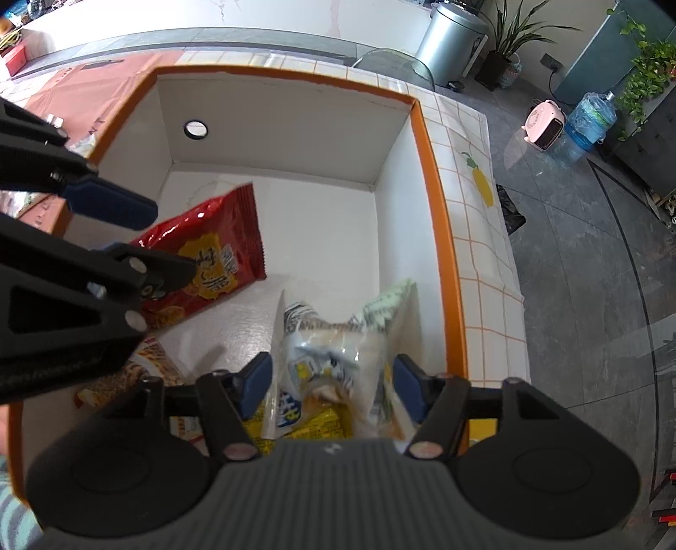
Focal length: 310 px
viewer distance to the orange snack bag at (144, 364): 0.16 meters
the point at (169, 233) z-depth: 0.15 meters
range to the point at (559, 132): 1.11 meters
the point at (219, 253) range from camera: 0.19 meters
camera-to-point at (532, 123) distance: 1.22 meters
